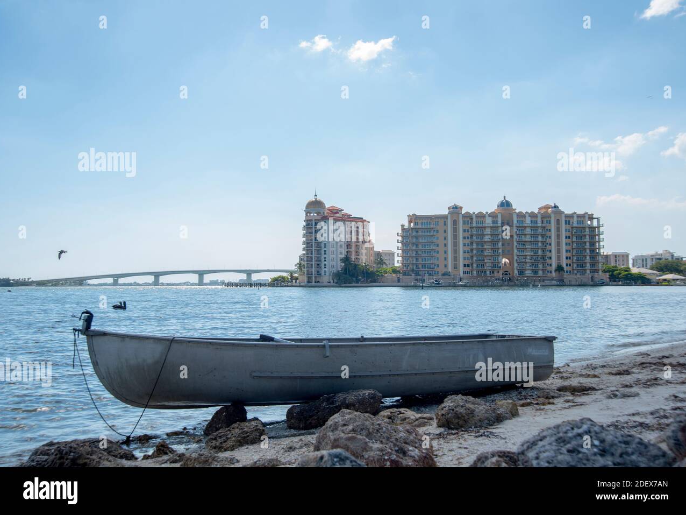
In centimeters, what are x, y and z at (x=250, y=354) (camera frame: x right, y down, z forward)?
(-193, 201, 1012)

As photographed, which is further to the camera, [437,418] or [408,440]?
[437,418]

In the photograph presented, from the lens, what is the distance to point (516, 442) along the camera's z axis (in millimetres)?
7336

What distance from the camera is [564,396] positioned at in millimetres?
11377

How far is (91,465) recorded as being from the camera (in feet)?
23.2

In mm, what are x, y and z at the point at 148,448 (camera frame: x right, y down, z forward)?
(-3754, 3679, 9395)

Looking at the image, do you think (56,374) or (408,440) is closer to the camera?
(408,440)

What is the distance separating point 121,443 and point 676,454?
30.4 feet

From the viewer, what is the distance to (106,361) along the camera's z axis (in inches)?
387

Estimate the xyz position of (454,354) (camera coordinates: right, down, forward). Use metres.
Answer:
(2.64, 2.30, 11.55)

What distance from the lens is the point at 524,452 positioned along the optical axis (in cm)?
516

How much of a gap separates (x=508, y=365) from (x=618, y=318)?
31.8 metres

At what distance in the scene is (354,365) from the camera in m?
10.7

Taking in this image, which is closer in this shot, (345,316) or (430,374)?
(430,374)

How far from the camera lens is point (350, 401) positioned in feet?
32.8

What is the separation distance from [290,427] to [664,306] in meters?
56.7

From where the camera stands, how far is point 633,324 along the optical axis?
33512 millimetres

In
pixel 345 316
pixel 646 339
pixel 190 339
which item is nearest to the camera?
pixel 190 339

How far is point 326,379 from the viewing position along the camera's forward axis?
34.8 ft

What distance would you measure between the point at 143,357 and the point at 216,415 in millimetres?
1932

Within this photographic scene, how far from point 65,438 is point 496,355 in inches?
386

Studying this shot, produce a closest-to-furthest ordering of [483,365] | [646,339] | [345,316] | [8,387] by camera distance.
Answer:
[483,365], [8,387], [646,339], [345,316]

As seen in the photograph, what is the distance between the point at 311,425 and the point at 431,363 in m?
3.26
